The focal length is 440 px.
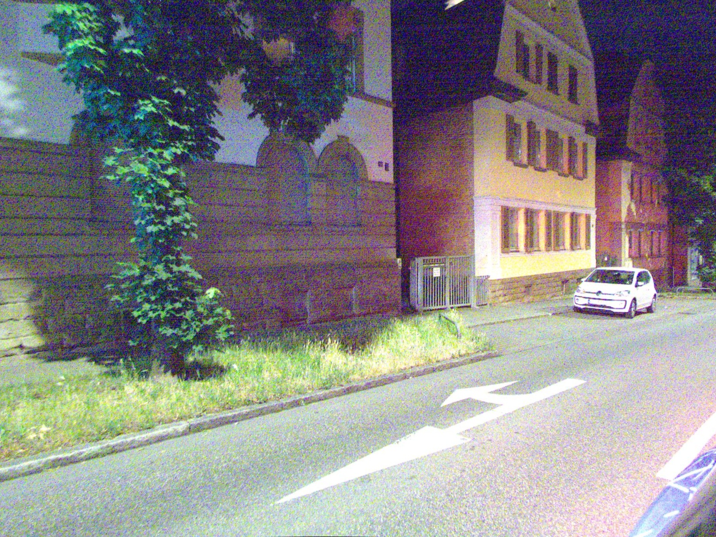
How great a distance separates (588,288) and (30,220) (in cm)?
1472

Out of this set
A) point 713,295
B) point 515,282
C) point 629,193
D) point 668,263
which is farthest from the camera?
point 668,263

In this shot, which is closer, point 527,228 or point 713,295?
point 527,228

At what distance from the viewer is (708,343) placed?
30.4ft

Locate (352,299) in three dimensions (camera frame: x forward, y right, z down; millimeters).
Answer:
(10627, -136, 701)

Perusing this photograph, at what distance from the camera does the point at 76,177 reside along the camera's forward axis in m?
6.44

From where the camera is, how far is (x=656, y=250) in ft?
93.8

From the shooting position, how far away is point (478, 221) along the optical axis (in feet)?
50.2

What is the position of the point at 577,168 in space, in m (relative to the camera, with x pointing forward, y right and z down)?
(20.21, 9.61, -4.25)

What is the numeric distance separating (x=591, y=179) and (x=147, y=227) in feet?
68.8

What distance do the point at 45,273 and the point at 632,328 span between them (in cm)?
1228

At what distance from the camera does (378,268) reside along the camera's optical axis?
11.0m

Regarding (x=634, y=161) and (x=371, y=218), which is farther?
(x=634, y=161)

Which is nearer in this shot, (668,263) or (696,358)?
(696,358)

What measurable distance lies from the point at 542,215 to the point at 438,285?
7.24 m

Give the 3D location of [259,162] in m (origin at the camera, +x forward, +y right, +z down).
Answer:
(8.70, -1.96, -2.03)

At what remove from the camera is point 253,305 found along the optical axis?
28.1 ft

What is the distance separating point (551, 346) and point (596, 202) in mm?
19362

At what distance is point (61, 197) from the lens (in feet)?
20.6

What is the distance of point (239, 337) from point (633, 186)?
24.6m

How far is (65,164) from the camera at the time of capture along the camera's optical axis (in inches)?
249

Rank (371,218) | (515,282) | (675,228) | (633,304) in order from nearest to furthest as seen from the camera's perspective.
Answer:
(371,218)
(633,304)
(515,282)
(675,228)

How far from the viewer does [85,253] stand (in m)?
6.57
